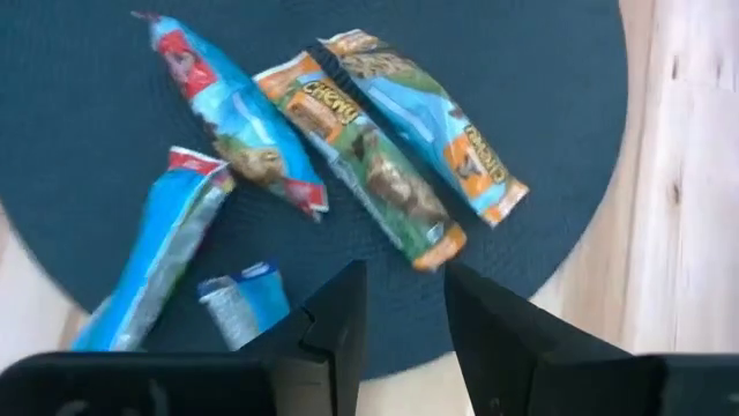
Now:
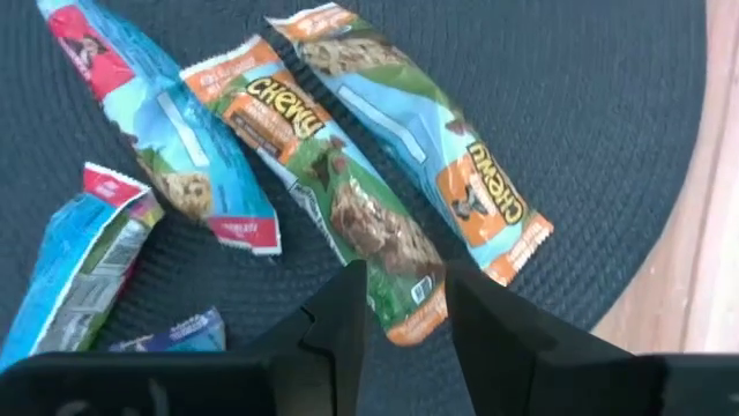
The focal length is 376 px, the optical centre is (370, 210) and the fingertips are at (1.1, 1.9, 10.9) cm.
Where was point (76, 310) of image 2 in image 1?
[169, 259]
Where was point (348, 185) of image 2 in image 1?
[378, 157]
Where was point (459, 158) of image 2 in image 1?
[458, 136]
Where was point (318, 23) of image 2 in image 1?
[351, 43]
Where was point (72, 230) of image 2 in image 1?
[170, 193]
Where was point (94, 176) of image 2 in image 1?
[178, 156]
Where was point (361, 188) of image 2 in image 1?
[388, 159]
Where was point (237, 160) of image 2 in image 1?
[293, 141]
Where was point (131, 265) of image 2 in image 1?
[211, 222]
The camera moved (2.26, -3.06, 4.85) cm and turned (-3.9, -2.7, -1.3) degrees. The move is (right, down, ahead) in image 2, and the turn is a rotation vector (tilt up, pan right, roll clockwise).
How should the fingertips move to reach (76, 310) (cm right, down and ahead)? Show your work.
Match in image 1: (169, 259)
Lens distortion: small
With the camera's turn undone = (169, 259) rotated by (3.9, 2.7, 1.3) degrees = (192, 228)
Disparity in x = 192 - 76 = 116 px
Pixels from centre = 192 - 370 = -178 px
Depth = (focal length × move right - pixels from centre × move ahead) / disparity = (376 × 2.26 - (-178) × 4.85) / 116 = (849.76 - (-863.3)) / 116 = 1713.06 / 116 = 14.8 cm
Right of the camera = (x - centre x) × depth / focal length = (76 - 370) × 14.8 / 376 = -11.6 cm
Down from the camera = (y - centre y) × depth / focal length = (310 - 210) × 14.8 / 376 = 3.9 cm
Offset = (right, down, depth) - fingertips = (-11.6, 3.9, 14.8) - (1.1, 1.9, 10.9) = (-12.7, 2.0, 3.9) cm
Would the fingertips close on that exact spot? no
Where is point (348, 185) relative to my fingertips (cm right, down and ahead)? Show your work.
Match in image 1: (378, 157)
Lens distortion: small
With the camera's turn undone = (378, 157) rotated by (3.9, 2.7, 1.3) degrees = (397, 131)
Disparity in y = 131 - 185 = -54 px
Pixels from centre = 131 - 210 = -79 px
Depth = (focal length × move down - pixels from centre × move ahead) / disparity = (376 × (-3.06) - (-79) × 4.85) / (-54) = (-1150.56 - (-383.15)) / (-54) = -767.41 / (-54) = 14.2 cm
Right of the camera = (x - centre x) × depth / focal length = (348 - 370) × 14.2 / 376 = -0.8 cm
Down from the camera = (y - centre y) × depth / focal length = (185 - 210) × 14.2 / 376 = -0.9 cm
Offset = (right, down, depth) - fingertips = (-0.8, -0.9, 14.2) - (1.1, 1.9, 10.9) = (-1.9, -2.8, 3.3) cm
Would the fingertips close on that exact spot? no
